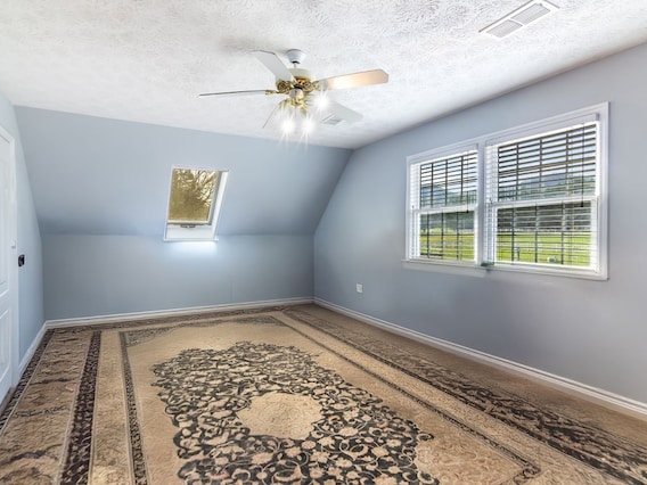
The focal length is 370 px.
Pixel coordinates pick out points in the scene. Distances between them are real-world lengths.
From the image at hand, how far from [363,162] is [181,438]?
4039 mm

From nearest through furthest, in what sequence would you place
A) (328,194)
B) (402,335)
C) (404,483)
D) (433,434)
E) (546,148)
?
(404,483)
(433,434)
(546,148)
(402,335)
(328,194)

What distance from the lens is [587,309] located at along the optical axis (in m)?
2.87

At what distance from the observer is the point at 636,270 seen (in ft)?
8.62

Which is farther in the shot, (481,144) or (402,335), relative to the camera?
(402,335)

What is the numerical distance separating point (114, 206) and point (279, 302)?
294 centimetres

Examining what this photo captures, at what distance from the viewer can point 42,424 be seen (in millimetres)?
2418

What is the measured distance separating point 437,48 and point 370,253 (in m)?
2.98

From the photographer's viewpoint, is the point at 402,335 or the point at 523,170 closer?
the point at 523,170

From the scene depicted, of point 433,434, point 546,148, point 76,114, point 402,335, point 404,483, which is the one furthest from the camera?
point 402,335

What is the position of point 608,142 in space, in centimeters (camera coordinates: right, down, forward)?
(205, -72, 275)

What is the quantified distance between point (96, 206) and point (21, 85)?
197 cm

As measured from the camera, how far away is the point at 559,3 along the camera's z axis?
2060 millimetres

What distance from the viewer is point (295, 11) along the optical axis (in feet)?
6.68

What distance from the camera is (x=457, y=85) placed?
124 inches

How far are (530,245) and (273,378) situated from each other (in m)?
2.51

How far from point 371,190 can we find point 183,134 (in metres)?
2.49

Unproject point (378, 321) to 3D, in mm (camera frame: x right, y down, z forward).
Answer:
(730, 1054, 4969)

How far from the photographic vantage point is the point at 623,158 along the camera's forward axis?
2673 mm

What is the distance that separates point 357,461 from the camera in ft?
6.83

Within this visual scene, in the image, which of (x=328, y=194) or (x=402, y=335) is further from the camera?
(x=328, y=194)

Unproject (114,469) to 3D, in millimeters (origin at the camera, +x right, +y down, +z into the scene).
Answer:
(-1129, 1226, 1959)

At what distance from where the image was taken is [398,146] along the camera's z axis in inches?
181
